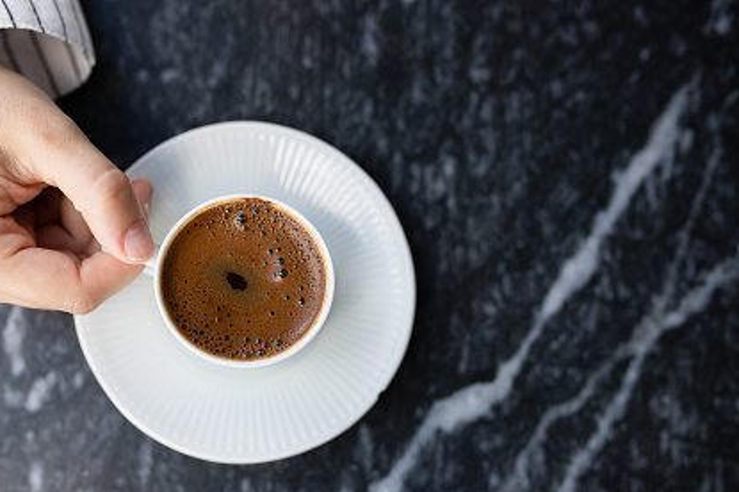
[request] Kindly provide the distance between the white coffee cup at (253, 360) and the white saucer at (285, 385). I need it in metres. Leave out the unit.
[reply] 0.021
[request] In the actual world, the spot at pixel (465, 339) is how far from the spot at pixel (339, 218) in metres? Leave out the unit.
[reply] 0.078
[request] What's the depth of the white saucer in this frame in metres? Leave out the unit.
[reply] 0.369
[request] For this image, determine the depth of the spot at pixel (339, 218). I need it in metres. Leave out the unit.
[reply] 0.378
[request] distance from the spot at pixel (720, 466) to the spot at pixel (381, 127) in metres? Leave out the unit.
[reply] 0.204
